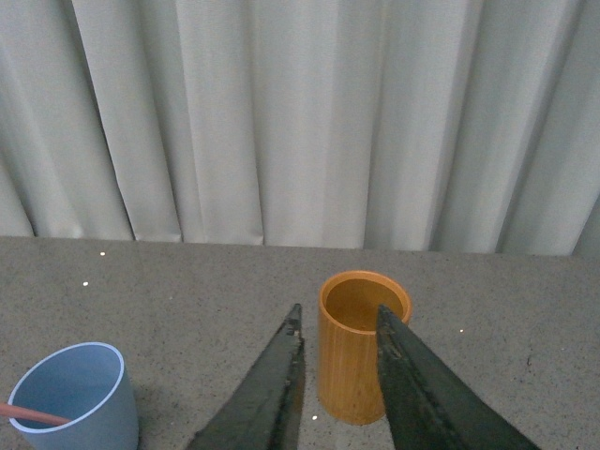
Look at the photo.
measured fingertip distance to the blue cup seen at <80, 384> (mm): 328
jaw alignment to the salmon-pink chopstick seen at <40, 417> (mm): left 204 and down 193
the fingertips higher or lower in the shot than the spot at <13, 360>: higher
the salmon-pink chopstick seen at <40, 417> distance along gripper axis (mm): 94
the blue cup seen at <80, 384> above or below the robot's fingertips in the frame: below
